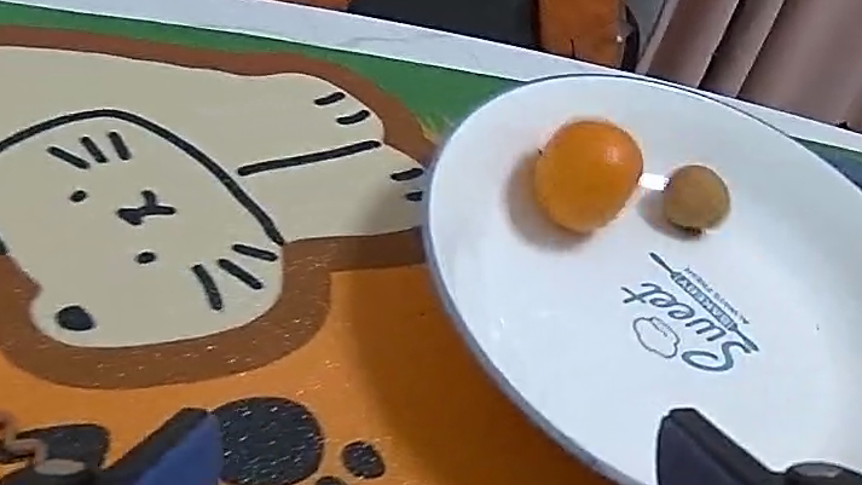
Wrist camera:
Would a 0.06 m gap between the fingers be wide enough for the tangerine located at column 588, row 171?
(A) No
(B) Yes
B
Horizontal centring check: should the tangerine move left or right, with the camera held still?
(A) right
(B) left
B
